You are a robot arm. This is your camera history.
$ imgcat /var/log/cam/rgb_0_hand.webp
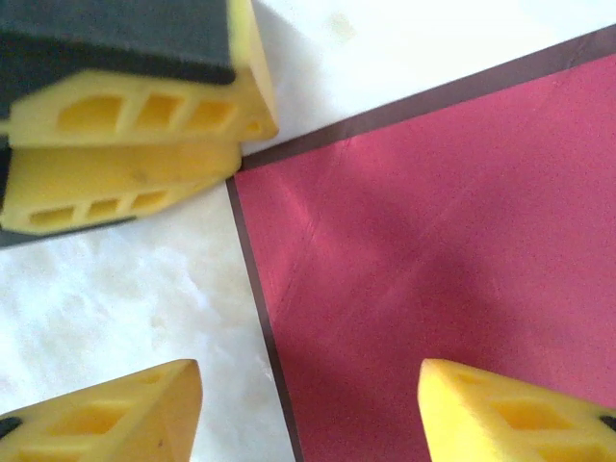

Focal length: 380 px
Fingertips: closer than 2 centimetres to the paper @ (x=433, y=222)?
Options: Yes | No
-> No
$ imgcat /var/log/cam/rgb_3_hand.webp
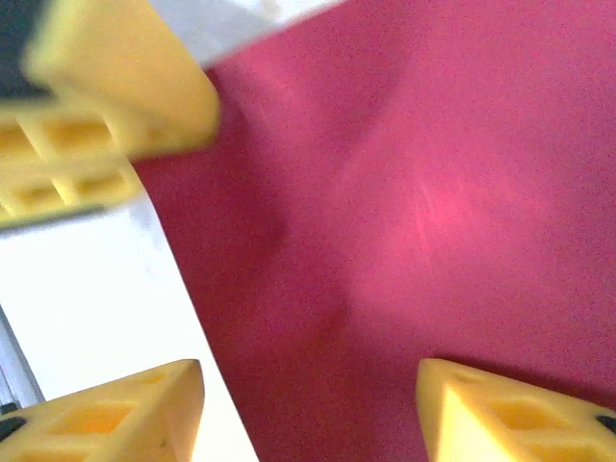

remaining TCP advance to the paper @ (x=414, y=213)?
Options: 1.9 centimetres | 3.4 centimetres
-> 1.9 centimetres
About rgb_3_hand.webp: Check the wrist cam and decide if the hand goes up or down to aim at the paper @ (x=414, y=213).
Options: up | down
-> up
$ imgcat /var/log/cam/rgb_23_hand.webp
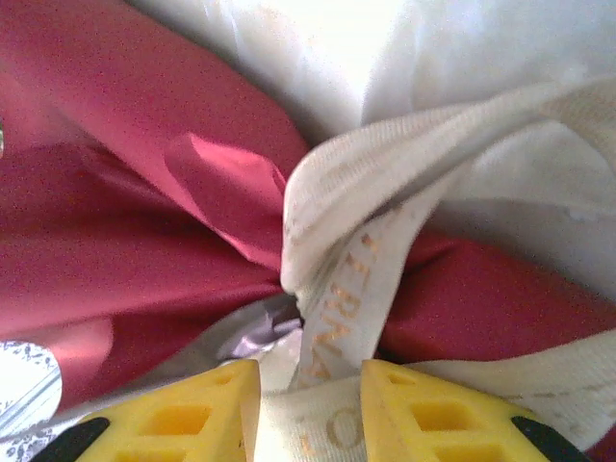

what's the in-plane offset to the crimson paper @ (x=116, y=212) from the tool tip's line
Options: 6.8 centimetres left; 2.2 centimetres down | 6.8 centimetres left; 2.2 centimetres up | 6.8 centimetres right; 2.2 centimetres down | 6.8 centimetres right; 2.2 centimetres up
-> 6.8 centimetres left; 2.2 centimetres up
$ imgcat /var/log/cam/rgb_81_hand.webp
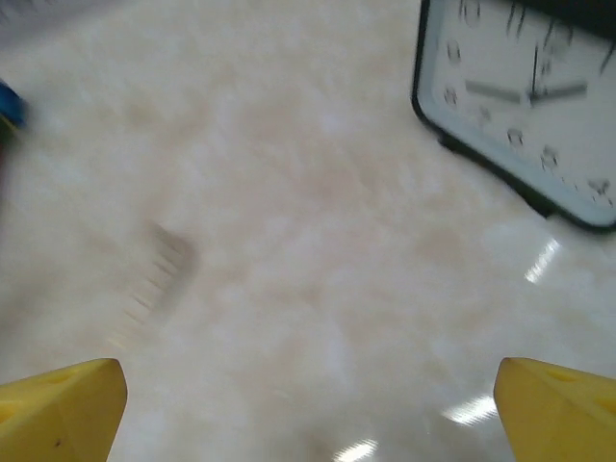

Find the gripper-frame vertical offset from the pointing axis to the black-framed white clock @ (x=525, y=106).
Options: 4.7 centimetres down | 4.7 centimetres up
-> 4.7 centimetres up
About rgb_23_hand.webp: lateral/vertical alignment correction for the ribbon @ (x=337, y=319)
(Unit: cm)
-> 0.7 centimetres right; 1.0 centimetres up
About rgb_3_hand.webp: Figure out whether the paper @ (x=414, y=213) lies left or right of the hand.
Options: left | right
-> right
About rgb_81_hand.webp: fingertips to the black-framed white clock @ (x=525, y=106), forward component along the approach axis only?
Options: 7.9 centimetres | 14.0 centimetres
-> 14.0 centimetres
